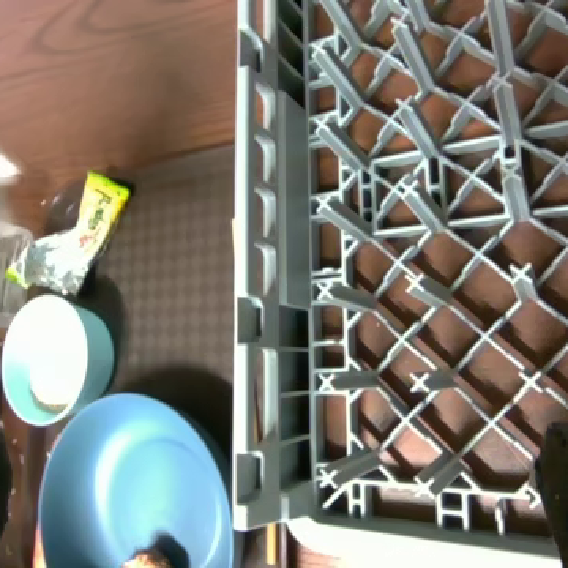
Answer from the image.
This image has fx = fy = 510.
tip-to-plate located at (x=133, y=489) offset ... Left: 13.1 cm / down: 28.8 cm / forward: 26.5 cm
